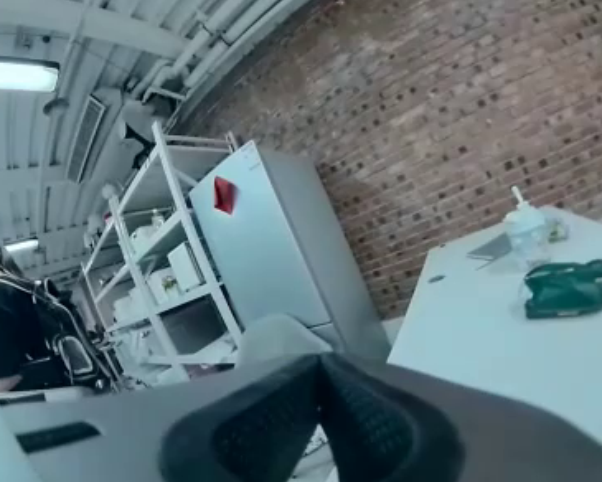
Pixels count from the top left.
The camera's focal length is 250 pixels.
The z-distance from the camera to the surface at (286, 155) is 49.5 in.
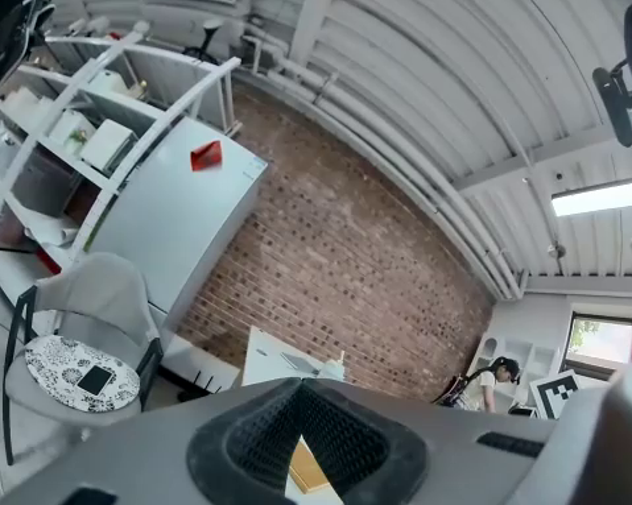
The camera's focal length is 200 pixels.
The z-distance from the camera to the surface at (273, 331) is 57.7 in.
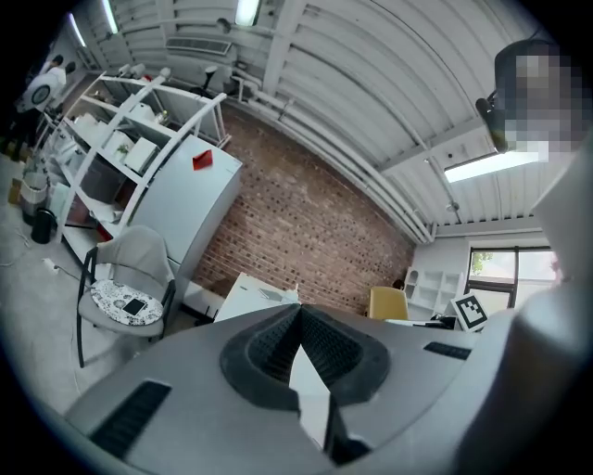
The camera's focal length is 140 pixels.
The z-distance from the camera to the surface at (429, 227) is 94.7 in.
